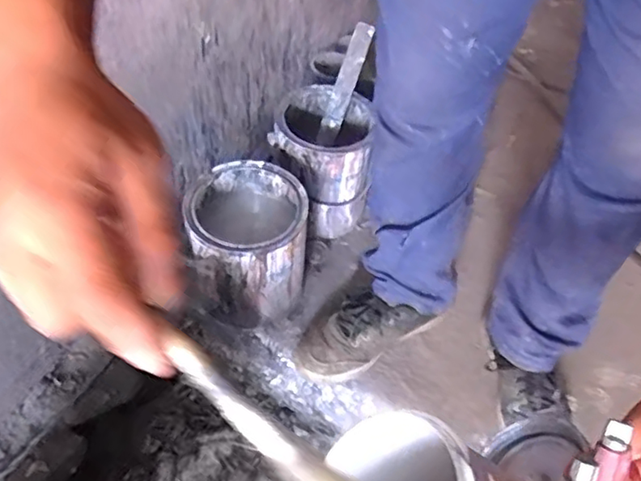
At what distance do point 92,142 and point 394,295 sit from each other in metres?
0.656

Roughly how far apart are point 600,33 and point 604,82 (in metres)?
0.045

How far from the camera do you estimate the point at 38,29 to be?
243mm

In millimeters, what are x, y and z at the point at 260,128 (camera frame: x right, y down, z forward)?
(-116, -217, 1150)

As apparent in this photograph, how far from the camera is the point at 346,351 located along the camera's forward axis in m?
0.854

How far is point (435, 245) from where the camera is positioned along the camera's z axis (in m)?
0.790

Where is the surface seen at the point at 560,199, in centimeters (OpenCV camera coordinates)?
(27.7, -4.7, 68.1)

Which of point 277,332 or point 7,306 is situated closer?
point 7,306

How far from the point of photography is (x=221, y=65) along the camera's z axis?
93.8 cm

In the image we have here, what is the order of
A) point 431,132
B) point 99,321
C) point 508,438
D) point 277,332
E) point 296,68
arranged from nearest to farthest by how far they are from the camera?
point 99,321 < point 508,438 < point 431,132 < point 277,332 < point 296,68

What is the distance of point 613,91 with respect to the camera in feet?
1.840

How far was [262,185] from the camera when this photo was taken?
2.978ft

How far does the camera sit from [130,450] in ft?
3.340

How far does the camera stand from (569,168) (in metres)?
0.651

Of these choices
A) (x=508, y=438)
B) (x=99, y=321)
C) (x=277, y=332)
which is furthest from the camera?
(x=277, y=332)

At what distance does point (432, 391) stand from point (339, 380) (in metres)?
0.145

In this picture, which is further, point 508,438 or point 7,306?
point 7,306

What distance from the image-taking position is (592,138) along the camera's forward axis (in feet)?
1.949

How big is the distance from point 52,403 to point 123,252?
71.0 centimetres

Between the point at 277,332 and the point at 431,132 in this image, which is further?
the point at 277,332

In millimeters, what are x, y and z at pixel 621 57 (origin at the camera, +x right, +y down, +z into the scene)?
(278, -170, 545)

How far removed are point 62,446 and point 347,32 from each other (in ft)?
3.376

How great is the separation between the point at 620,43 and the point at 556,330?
40.2 cm
